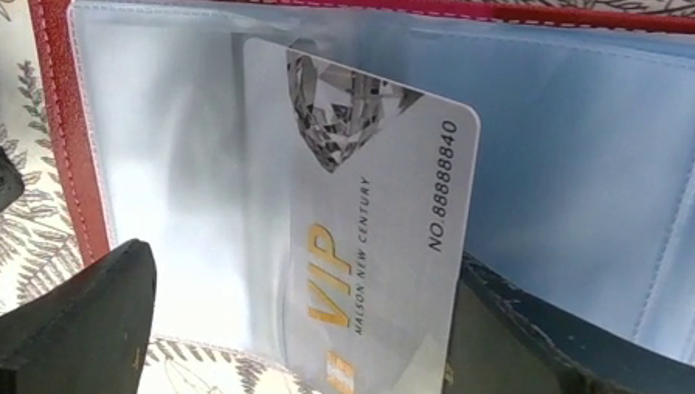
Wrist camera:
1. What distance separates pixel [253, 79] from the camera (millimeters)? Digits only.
134
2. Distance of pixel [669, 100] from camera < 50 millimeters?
No
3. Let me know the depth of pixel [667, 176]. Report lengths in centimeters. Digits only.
12.8
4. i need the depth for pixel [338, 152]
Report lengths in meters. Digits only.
0.124
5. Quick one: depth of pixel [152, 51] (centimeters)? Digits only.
14.2
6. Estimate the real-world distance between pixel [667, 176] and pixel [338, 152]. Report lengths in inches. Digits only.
2.4
